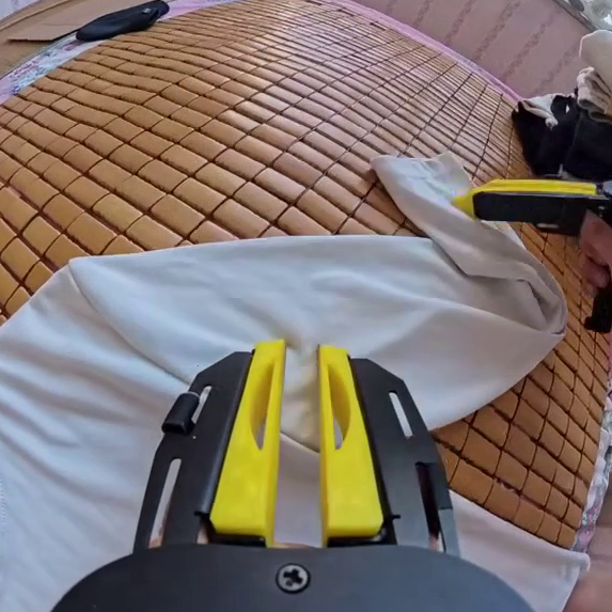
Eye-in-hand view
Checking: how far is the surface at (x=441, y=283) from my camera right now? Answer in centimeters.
22.7 centimeters.

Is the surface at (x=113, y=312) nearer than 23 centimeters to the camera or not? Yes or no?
Yes.

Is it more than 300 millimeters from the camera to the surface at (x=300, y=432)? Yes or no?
No.

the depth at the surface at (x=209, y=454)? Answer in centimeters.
7.1 centimeters.

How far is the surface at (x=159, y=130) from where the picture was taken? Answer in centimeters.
23.9 centimeters.

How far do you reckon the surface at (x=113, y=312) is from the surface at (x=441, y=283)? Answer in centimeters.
23.2 centimeters.

